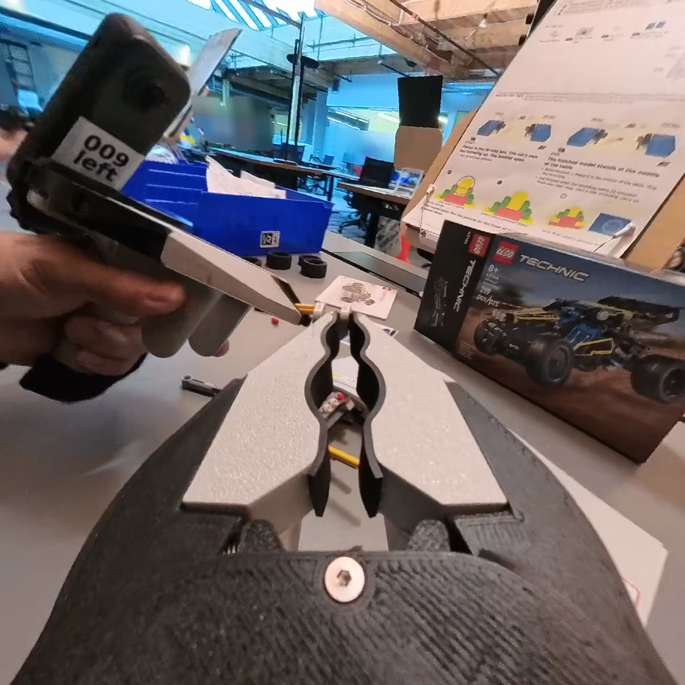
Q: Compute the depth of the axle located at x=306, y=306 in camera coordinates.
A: roughly 155 millimeters
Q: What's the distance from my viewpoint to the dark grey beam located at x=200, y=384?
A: roughly 260 millimeters
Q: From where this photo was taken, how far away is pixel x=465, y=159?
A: roughly 505 millimeters
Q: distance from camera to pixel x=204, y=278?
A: roughly 144 millimeters
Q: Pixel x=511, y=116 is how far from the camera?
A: roughly 478 millimeters
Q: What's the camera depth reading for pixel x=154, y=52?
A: roughly 174 millimeters
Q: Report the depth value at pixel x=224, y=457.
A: roughly 72 millimeters
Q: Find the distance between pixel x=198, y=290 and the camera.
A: roughly 154 millimeters
